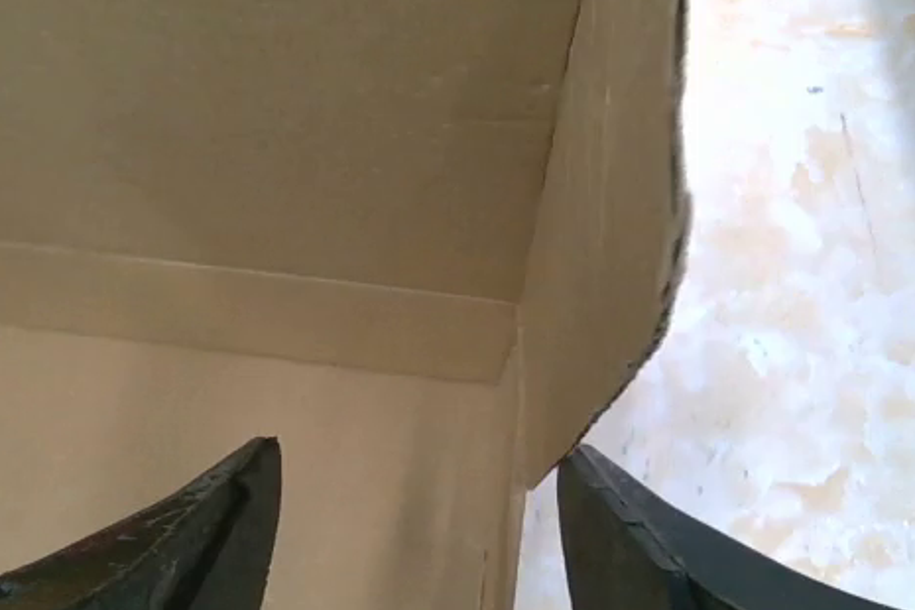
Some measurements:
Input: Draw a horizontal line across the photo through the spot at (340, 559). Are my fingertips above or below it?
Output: Above
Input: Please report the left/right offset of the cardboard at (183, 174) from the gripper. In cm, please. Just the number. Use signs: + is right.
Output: -5.6
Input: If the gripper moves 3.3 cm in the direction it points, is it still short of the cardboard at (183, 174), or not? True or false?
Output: True
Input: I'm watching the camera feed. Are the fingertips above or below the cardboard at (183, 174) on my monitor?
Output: Below
